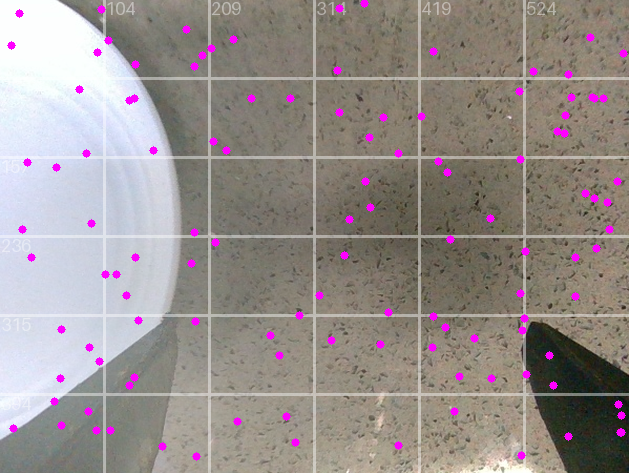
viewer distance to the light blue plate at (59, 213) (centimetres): 17
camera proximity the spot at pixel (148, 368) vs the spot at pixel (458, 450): spot at pixel (148, 368)
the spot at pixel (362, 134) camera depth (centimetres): 18
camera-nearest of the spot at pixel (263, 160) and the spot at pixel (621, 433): spot at pixel (621, 433)
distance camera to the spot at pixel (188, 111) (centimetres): 19
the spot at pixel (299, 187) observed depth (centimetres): 18
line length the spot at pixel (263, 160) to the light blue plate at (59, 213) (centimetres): 9
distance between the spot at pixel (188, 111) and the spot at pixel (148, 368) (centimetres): 13
